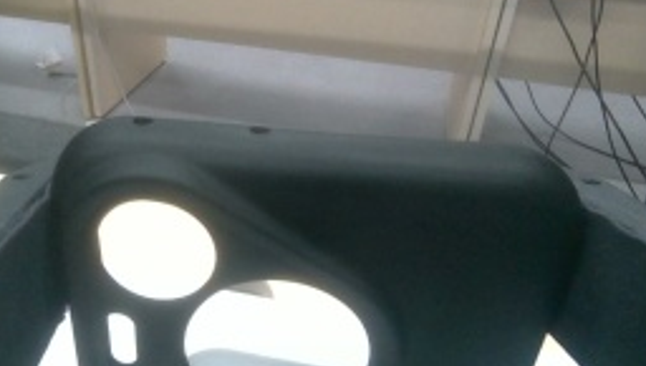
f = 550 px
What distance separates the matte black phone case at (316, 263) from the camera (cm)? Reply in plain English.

Seen from the camera, the matte black phone case at (316, 263) lies at a depth of 8.2 cm.

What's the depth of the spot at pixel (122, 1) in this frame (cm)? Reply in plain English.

The depth of the spot at pixel (122, 1) is 150.4 cm.

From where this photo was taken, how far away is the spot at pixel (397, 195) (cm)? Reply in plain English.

Along the camera's viewing axis, the spot at pixel (397, 195) is 8.0 cm out.

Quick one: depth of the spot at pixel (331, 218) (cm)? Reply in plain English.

The picture puts the spot at pixel (331, 218) at a depth of 8.0 cm.

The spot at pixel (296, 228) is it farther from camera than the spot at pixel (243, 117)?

No.

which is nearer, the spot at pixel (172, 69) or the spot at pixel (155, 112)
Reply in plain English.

Between the spot at pixel (172, 69) and the spot at pixel (155, 112), the one that comes first in depth is the spot at pixel (155, 112).

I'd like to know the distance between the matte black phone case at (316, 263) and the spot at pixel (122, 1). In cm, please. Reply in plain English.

A string stretched from the matte black phone case at (316, 263) to the spot at pixel (122, 1) would measure 162.8 cm.

